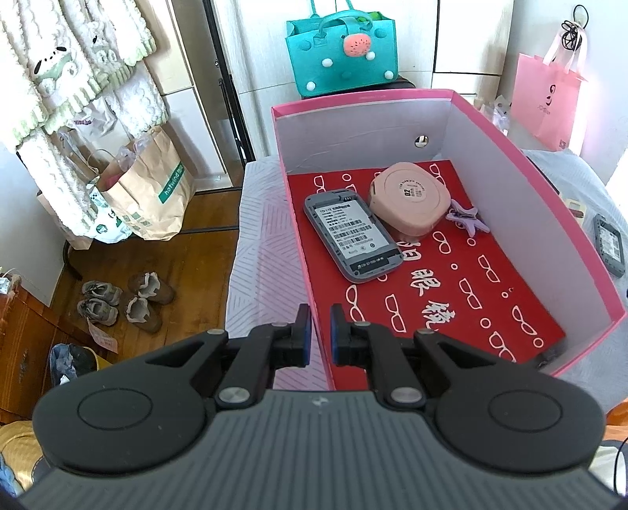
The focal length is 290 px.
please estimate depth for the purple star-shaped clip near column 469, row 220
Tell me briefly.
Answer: Close to 27.3 cm.
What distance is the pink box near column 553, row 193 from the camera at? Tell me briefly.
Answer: Its depth is about 17.8 cm.
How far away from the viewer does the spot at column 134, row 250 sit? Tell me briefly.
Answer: Roughly 119.8 cm.
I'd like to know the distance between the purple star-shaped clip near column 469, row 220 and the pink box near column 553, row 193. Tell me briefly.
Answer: Straight line: 10.3 cm.
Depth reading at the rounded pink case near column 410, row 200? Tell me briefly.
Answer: The camera is 26.6 cm from the rounded pink case near column 410, row 200.
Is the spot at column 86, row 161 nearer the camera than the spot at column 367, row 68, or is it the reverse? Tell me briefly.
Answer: The spot at column 367, row 68 is nearer the lens.
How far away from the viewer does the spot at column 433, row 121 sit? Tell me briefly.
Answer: I'd estimate 29.8 cm.
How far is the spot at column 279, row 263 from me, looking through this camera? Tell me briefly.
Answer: Looks like 28.2 cm.
